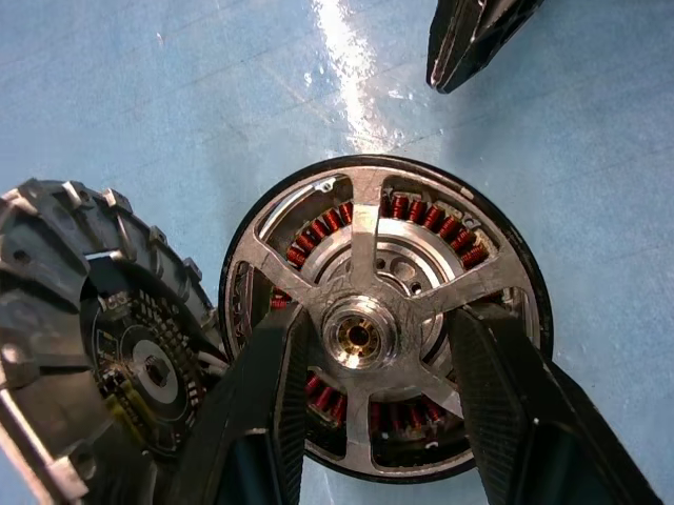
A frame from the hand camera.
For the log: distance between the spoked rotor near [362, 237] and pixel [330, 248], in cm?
Best guess: 1.5 centimeters.

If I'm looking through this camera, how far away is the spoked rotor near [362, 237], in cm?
Looks like 9.7 centimeters.

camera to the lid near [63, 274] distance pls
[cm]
Its depth is about 7.4 centimeters.

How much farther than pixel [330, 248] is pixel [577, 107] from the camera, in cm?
Approximately 4.6 centimeters.

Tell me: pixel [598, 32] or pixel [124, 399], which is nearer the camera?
I'd say pixel [124, 399].

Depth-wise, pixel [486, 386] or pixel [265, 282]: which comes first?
Pixel [486, 386] is nearer.

